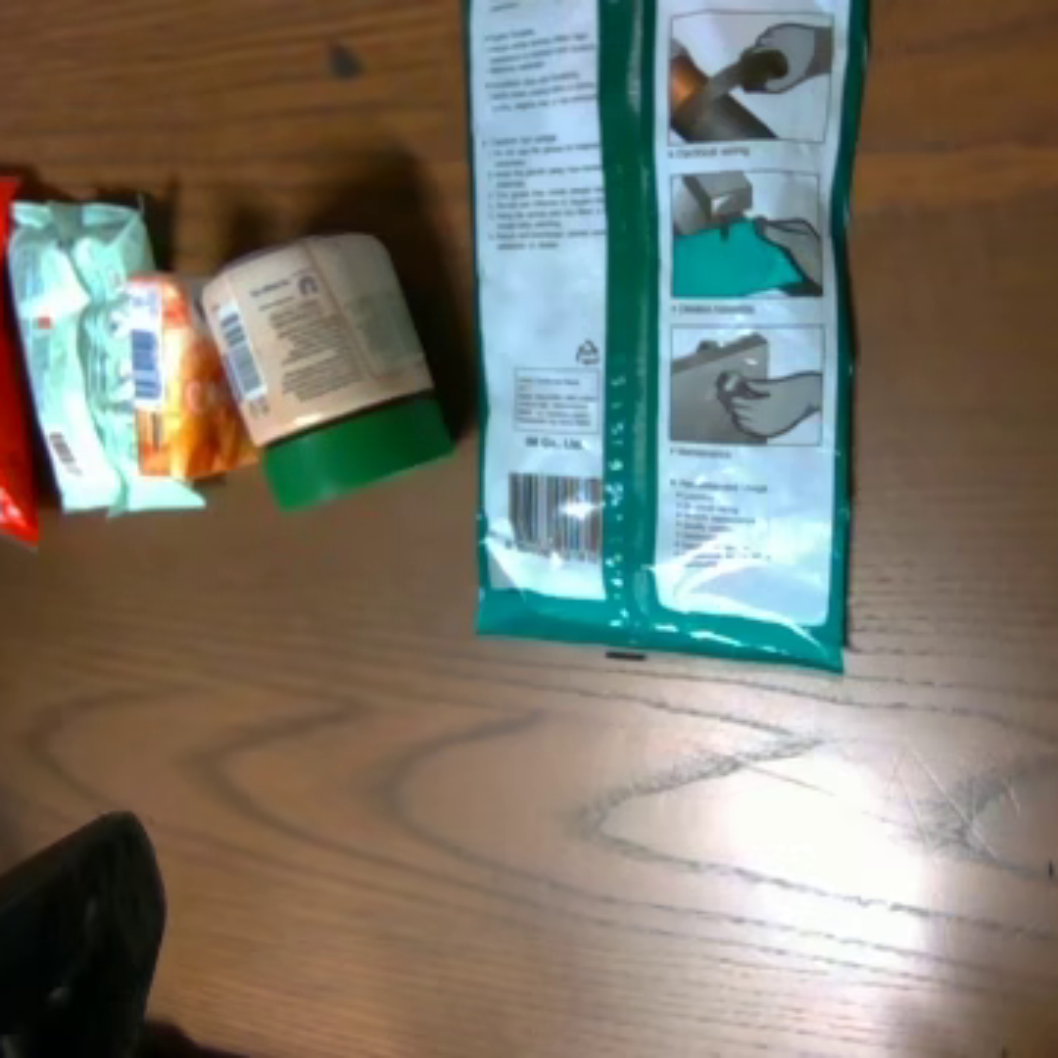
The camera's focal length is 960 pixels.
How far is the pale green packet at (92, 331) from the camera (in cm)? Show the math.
Real size ≈ 12.9 cm
Endpoints: (67, 202), (129, 511)
Size in the image = √((129 − 67)² + (511 − 202)²) = 315 px
Distance = focal length × real size / size in the image = 960 × 12.9 / 315 = 39.3 cm
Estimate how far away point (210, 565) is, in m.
0.424
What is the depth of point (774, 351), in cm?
30.6
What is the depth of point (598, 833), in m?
0.387
